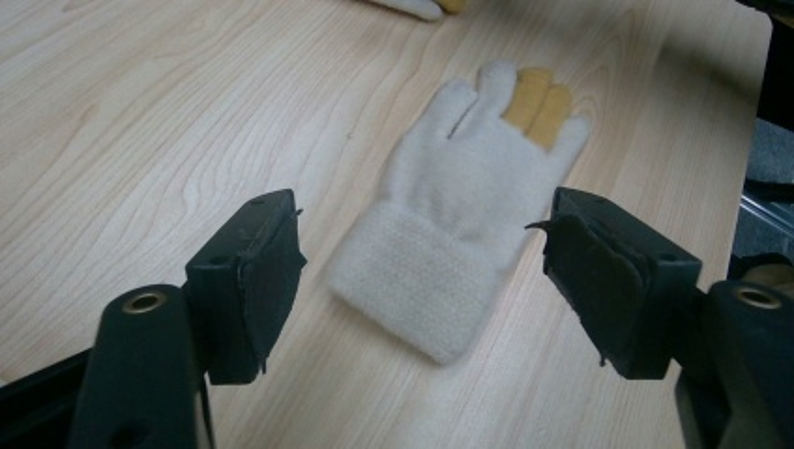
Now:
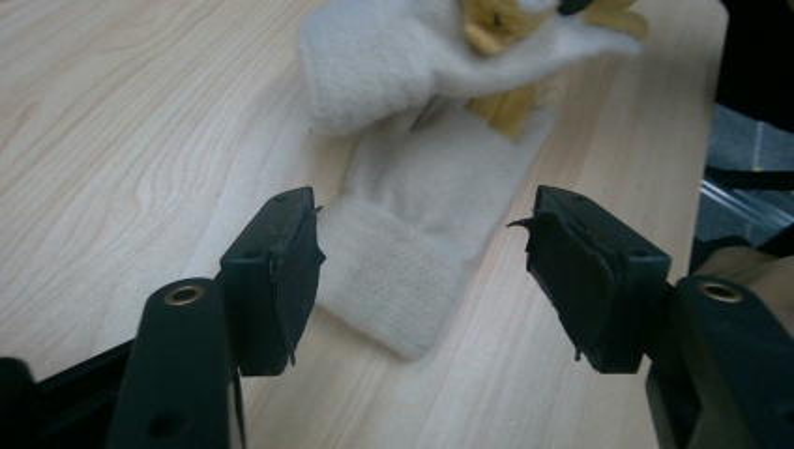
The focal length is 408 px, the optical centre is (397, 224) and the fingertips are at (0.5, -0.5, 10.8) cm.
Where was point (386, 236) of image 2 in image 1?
[422, 242]
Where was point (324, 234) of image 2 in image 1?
[362, 239]
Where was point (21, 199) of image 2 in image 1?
[80, 196]
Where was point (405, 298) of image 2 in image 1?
[440, 304]
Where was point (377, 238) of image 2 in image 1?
[413, 244]
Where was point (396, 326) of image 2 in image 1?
[430, 331]
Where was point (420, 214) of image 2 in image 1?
[456, 221]
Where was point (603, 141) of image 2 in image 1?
[640, 152]
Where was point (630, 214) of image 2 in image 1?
[665, 226]
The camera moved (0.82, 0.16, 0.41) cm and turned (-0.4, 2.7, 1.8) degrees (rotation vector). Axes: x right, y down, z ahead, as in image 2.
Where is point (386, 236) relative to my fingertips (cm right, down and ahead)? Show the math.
Match in image 1: (422, 242)
Lens distortion: small
Corrected for the turn = (422, 242) rotated by (0.4, -2.7, -1.8) degrees = (403, 239)
Shift in x = 403 - 386 = 17 px
Pixels from centre = 403 - 397 = 6 px
Depth = (focal length · move right - pixels from centre · move ahead) / shift = (408 · 0.82 - 6 · 0.41) / 17 = (334.56 - 2.46) / 17 = 332.1 / 17 = 19.5 cm
Right of the camera = (x - centre x) · depth / focal length = (386 - 397) · 19.5 / 408 = -0.5 cm
Down from the camera = (y - centre y) · depth / focal length = (236 - 224) · 19.5 / 408 = 0.6 cm
Offset = (right, down, depth) - fingertips = (-0.5, 0.6, 19.5) - (0.5, -0.5, 10.8) = (-1.0, 1.1, 8.7) cm
Between the fingers? no
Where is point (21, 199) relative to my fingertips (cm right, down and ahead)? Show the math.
Match in image 1: (80, 196)
Lens distortion: small
Corrected for the turn = (80, 196) rotated by (0.4, -2.7, -1.8) degrees = (47, 203)
Shift in x = 47 - 21 = 26 px
Pixels from centre = 47 - 397 = -350 px
Depth = (focal length · move right - pixels from centre · move ahead) / shift = (408 · 0.82 - (-350) · 0.41) / 26 = (334.56 - (-143.5)) / 26 = 478.06 / 26 = 18.4 cm
Right of the camera ≈ -17.1 cm
Down from the camera ≈ -1.2 cm
Offset = (right, down, depth) - fingertips = (-17.1, -1.2, 18.4) - (0.5, -0.5, 10.8) = (-17.6, -0.7, 7.6) cm
Between the fingers? no
